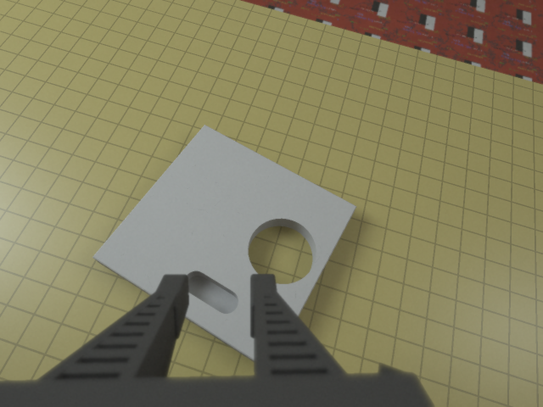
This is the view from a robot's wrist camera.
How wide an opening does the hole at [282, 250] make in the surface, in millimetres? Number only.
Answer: 36
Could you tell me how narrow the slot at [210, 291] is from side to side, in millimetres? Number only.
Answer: 11
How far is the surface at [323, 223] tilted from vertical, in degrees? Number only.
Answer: 90
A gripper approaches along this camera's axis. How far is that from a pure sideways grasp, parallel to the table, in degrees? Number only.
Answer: 64
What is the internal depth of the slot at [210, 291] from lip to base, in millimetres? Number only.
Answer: 9
